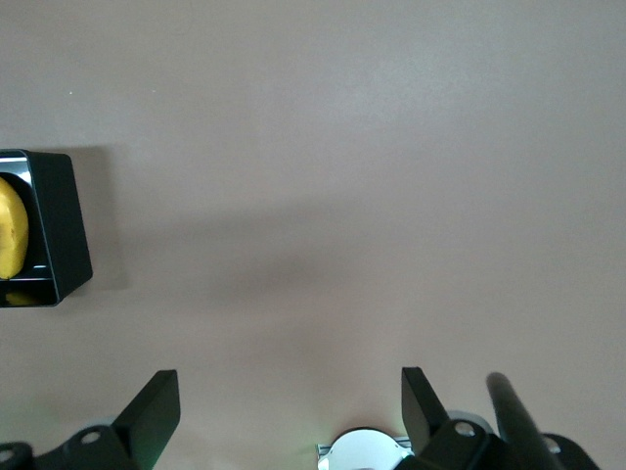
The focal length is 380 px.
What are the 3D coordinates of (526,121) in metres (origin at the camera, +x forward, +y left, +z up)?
(0.579, -0.326, 0.177)

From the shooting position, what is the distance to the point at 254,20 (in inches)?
22.29

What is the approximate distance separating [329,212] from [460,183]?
8.53 inches

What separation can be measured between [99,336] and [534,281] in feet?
2.616

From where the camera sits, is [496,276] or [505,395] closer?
[505,395]

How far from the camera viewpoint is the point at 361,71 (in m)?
0.575

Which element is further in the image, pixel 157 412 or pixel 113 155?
pixel 113 155

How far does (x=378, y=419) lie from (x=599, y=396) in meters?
0.404

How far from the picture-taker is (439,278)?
648 millimetres

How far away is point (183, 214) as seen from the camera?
2.123 ft

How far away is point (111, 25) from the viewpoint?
579mm

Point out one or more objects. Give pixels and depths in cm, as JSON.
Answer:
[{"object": "banana", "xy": [9, 236], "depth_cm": 62.0}, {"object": "bin", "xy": [60, 225], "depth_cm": 59.1}]

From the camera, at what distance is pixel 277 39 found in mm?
571

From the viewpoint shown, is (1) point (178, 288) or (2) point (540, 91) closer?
(2) point (540, 91)

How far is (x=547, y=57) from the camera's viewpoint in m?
0.555

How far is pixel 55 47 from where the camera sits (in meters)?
0.592

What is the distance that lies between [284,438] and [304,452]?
0.173 feet

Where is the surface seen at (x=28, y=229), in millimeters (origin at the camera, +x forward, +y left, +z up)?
(654, 500, 12)
